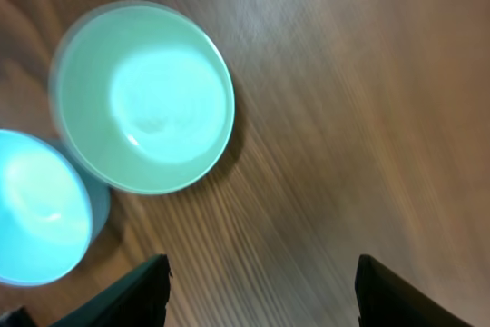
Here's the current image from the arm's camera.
teleop check: sideways distance from claw to the light blue bowl @ (33, 217) (cm)? Tell me briefly. -> Close to 20.4 centimetres left.
What is the forward (approach-axis) distance from the jaw tips to the light blue bowl @ (33, 217) (cm)? Tell me briefly. -> Estimated 13.9 centimetres.
